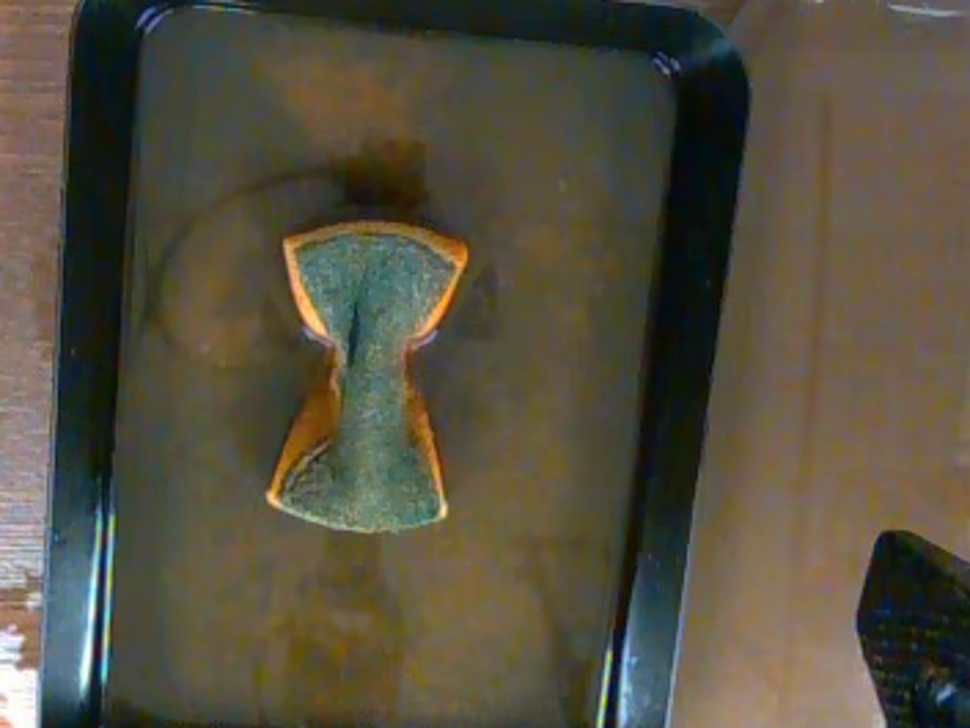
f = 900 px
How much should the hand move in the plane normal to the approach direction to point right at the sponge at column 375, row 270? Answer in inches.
Left 0.6 in, down 1.7 in.
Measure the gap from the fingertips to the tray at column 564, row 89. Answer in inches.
Approx. 8.6 in.
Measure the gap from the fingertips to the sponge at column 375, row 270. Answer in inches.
Approx. 6.7 in.
